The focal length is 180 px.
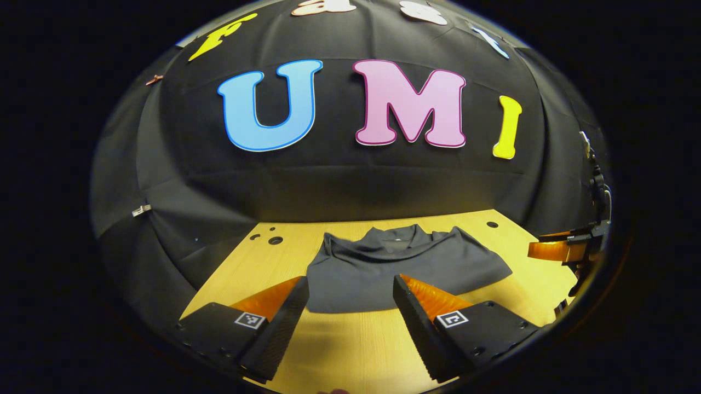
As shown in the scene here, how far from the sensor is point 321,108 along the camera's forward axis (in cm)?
42.0

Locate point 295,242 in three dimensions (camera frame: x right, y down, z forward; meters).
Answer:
(-0.179, 0.154, 0.546)

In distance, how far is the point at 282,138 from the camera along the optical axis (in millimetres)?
449

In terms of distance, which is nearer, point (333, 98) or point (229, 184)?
point (333, 98)

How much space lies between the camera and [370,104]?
16.42 inches

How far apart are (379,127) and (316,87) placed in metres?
0.225

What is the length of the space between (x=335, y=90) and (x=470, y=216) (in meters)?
0.725

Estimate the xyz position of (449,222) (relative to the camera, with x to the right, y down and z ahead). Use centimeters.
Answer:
(38.3, 9.2, 59.1)

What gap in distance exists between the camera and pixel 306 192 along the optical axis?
57.1cm

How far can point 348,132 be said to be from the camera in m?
0.462

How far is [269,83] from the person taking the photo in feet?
1.174

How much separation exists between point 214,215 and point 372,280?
2.110ft

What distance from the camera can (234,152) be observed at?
45.3 centimetres

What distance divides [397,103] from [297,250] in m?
0.578

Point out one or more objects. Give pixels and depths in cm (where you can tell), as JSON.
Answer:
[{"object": "dark grey garment", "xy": [403, 267], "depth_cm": 39.9}, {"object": "wooden table", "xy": [355, 350]}, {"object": "metal clip", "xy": [141, 210]}]

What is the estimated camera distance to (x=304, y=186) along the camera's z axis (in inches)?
21.75

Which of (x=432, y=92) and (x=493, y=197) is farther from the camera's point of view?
(x=493, y=197)

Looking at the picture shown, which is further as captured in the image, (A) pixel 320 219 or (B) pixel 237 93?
(A) pixel 320 219
